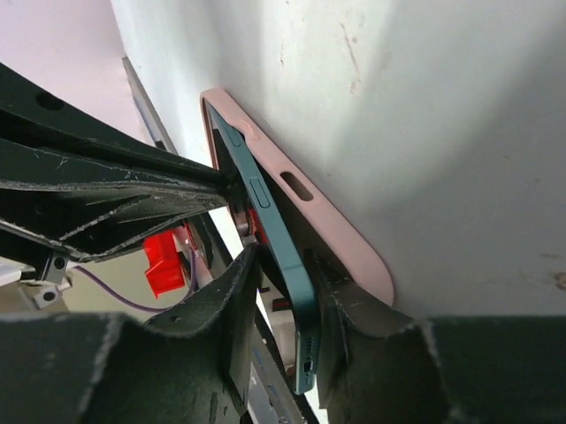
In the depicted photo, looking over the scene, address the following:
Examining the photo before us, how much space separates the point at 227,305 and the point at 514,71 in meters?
0.077

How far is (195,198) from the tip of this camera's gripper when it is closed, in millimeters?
46

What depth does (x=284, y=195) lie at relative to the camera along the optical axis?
0.465ft

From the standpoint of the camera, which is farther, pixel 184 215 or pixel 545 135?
pixel 184 215

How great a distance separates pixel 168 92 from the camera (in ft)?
1.134

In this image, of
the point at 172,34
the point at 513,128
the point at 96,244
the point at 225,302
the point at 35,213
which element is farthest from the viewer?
the point at 172,34

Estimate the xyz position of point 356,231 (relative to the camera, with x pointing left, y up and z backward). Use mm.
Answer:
(-25, -9, -122)

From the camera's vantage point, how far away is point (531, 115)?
0.201 ft

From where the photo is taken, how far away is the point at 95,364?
3.2 cm

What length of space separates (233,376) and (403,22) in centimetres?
8.9

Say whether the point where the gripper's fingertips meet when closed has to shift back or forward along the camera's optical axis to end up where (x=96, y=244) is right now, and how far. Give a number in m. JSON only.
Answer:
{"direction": "forward", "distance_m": 0.026}

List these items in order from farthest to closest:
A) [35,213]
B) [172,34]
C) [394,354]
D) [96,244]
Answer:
1. [172,34]
2. [96,244]
3. [35,213]
4. [394,354]

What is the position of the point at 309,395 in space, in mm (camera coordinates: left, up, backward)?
(-20, -144, -259)

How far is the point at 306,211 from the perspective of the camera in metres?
0.128

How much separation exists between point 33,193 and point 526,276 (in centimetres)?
17.5

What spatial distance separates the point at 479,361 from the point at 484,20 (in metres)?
0.061

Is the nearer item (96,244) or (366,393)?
(366,393)

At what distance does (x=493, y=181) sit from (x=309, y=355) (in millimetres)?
88

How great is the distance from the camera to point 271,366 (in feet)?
1.098

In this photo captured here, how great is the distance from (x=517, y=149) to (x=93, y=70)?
688mm

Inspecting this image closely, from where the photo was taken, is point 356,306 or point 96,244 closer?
point 356,306

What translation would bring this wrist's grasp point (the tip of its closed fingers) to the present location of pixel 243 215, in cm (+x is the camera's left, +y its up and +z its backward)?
(1.9, 1.3, -1.8)

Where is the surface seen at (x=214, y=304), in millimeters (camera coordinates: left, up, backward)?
(17, -24, -85)

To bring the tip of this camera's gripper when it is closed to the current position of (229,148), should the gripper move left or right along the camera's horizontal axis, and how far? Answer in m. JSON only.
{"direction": "left", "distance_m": 0.024}

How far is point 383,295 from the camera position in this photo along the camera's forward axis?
109 mm

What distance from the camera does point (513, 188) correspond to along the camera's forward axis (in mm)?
68

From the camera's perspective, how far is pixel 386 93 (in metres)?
0.090
